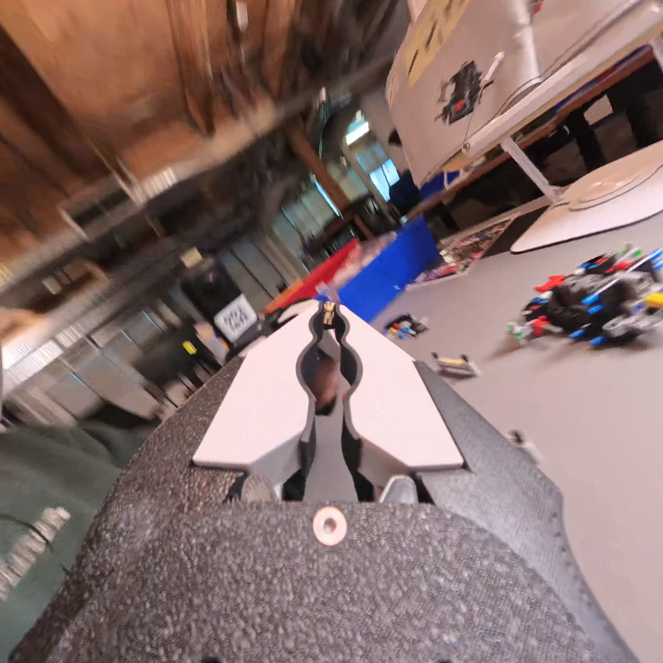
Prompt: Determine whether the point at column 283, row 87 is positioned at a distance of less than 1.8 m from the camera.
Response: no

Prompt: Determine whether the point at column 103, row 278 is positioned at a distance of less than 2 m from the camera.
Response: no

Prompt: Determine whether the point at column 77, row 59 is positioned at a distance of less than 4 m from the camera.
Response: yes

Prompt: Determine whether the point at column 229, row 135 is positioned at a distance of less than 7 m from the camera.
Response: yes

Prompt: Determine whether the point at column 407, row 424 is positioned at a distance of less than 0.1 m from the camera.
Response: yes

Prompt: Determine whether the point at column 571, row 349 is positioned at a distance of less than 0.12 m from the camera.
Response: no

